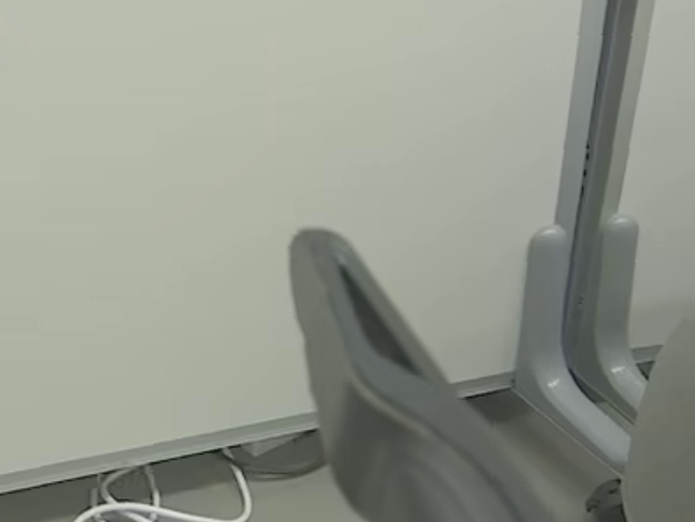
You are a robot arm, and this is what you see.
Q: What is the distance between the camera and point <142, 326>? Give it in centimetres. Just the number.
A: 76.8
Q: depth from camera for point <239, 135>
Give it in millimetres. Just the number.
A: 729
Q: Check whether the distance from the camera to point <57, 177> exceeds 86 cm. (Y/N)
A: N
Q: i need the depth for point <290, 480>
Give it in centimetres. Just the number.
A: 91.8
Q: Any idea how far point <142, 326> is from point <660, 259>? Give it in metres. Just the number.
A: 0.557
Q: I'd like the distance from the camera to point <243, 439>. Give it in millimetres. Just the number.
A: 867
